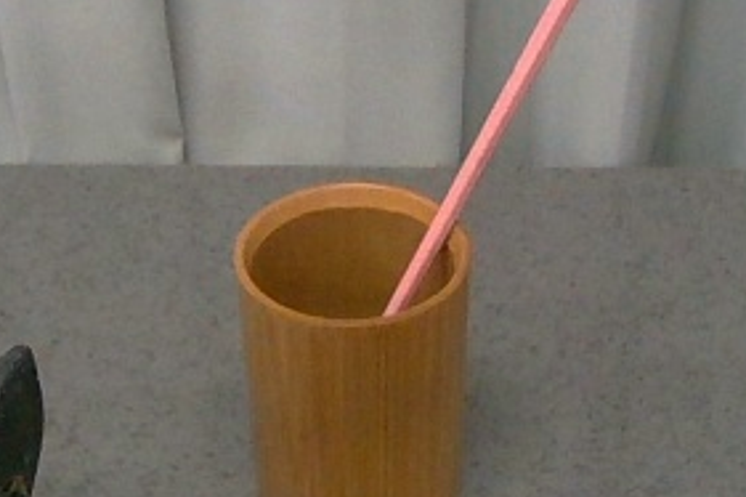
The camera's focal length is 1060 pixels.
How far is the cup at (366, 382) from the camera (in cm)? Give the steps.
Real span ≈ 7.4 cm
Edge pixels: (250, 382), (463, 382)
Span in the image = 463 - 250 = 213 px
Distance from the camera = focal length · real span / span in the image = 1060 · 7.4 / 213 = 36.8 cm
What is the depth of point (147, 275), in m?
0.56
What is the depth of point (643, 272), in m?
0.56
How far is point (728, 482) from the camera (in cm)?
44.2
